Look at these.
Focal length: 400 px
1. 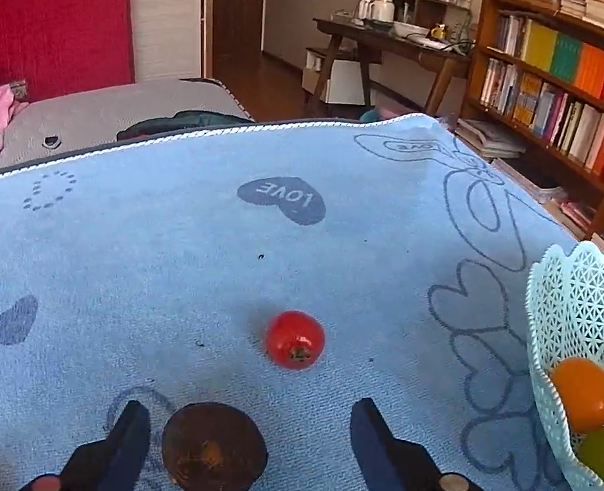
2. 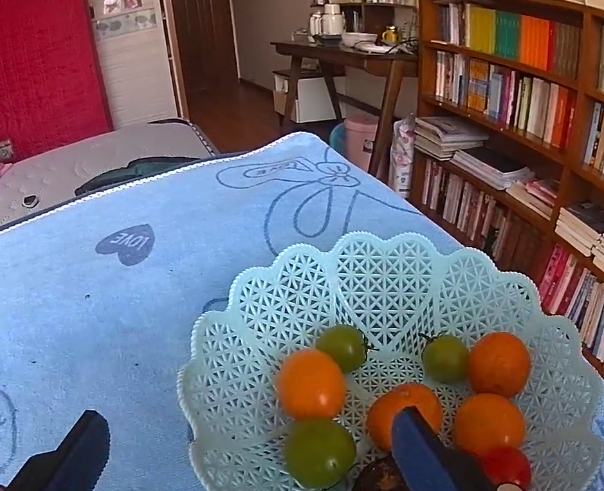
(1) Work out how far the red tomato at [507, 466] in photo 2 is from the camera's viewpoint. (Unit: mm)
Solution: 139 mm
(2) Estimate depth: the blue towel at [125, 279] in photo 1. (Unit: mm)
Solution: 223 mm
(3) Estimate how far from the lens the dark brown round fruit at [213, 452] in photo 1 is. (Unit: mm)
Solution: 124 mm
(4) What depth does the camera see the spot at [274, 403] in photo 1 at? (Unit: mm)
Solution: 173 mm
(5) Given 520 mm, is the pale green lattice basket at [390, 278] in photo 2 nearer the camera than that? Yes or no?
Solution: yes
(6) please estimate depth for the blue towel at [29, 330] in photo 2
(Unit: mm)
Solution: 266 mm
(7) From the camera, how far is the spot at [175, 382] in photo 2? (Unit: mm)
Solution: 232 mm
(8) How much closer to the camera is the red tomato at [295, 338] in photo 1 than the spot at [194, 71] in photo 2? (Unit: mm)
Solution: 4629 mm
